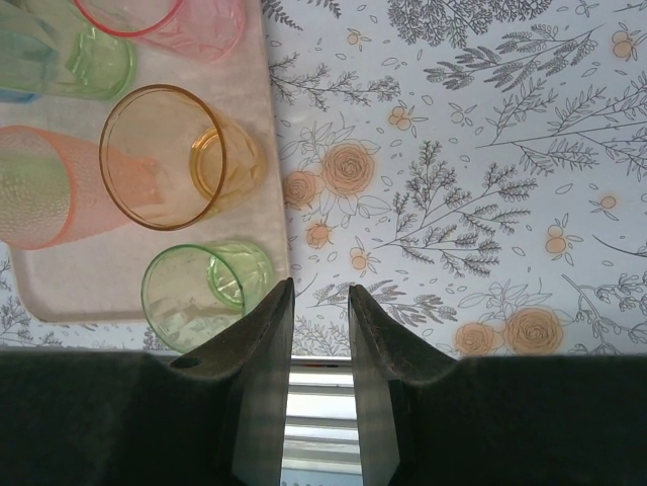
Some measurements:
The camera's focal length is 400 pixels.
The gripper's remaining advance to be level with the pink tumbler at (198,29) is 6.8 inches.
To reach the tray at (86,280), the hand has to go left.
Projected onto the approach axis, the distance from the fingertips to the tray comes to 4.8 inches.
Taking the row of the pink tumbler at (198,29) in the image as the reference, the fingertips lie below it.
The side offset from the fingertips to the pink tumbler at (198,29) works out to 3.0 inches to the left.
